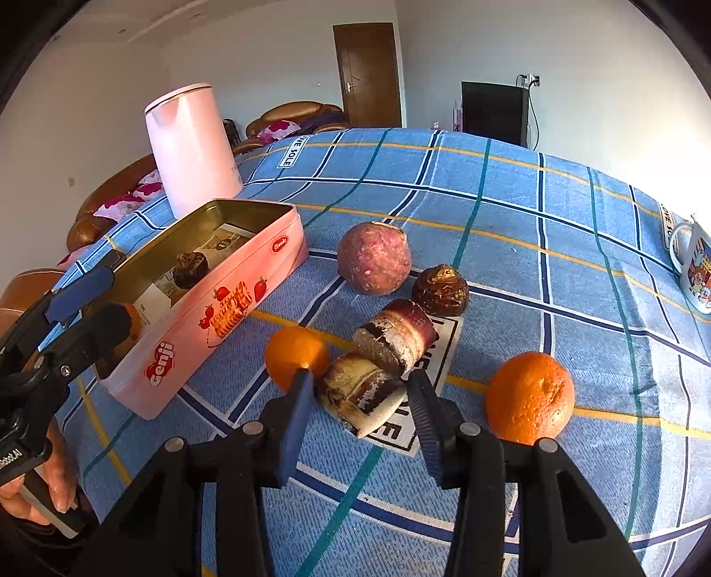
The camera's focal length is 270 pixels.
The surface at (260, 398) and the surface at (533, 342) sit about seventeen centimetres from each other.
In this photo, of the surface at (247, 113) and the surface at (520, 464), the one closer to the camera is the surface at (520, 464).
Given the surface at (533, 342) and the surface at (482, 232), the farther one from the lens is the surface at (482, 232).
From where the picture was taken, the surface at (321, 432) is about thirteen centimetres away.
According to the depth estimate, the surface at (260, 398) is fourteen centimetres from the camera.
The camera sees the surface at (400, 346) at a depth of thirteen centimetres.
